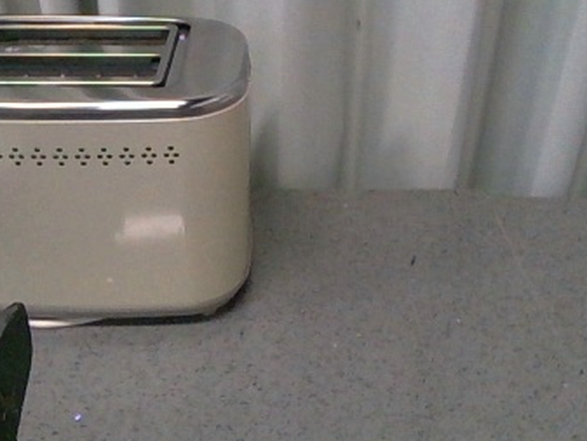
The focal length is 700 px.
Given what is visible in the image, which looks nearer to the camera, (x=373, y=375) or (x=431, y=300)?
(x=373, y=375)

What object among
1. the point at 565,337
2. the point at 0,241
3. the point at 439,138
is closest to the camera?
the point at 0,241

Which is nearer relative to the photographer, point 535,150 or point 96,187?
point 96,187

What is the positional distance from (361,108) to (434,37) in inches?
4.35

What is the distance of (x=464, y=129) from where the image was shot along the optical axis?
0.649 metres

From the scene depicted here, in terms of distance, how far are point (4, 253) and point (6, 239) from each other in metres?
0.012

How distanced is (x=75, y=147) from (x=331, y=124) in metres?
0.322

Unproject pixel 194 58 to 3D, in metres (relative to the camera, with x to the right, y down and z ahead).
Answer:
(-0.066, -0.108, 0.454)

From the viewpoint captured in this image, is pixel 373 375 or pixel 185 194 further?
pixel 373 375

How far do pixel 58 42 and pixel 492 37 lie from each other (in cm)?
37.6

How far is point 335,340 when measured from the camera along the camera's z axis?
1.634 ft

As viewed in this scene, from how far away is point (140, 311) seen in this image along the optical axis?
0.486 metres

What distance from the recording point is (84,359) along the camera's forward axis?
18.63 inches

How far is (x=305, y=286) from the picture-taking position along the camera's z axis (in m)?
0.545

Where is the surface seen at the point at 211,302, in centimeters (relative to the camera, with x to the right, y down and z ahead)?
(-5.9, 5.8, 49.5)

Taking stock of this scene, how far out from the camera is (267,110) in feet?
2.092

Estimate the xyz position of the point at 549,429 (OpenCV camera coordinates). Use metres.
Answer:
(0.155, 0.127, 0.444)

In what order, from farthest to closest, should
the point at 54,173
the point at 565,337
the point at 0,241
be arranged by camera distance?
1. the point at 565,337
2. the point at 0,241
3. the point at 54,173

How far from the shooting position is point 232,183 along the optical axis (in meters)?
0.453

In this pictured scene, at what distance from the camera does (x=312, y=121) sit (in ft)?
2.152

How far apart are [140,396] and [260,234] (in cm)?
19.6

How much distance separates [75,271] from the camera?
1.512ft

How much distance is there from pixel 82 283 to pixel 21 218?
0.063 metres
